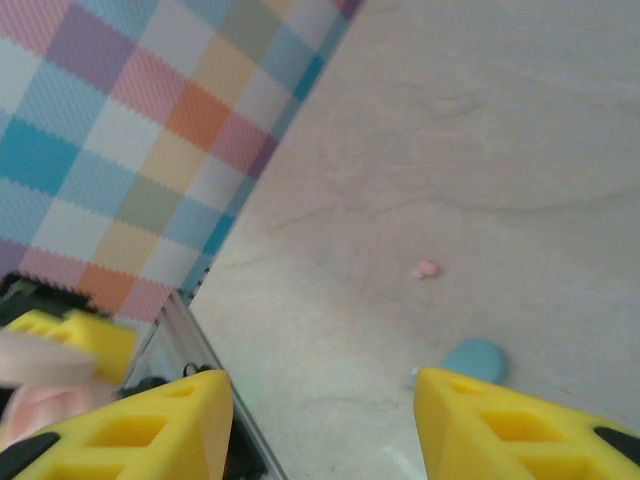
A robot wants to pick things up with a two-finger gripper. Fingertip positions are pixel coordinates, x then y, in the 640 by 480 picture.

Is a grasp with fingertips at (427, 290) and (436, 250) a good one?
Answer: Yes

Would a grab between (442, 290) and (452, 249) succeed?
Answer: No

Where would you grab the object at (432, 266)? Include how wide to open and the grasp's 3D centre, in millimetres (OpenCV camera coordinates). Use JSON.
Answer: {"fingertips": [[425, 286], [430, 254]], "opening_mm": 34, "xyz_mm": [115, 30, 402]}

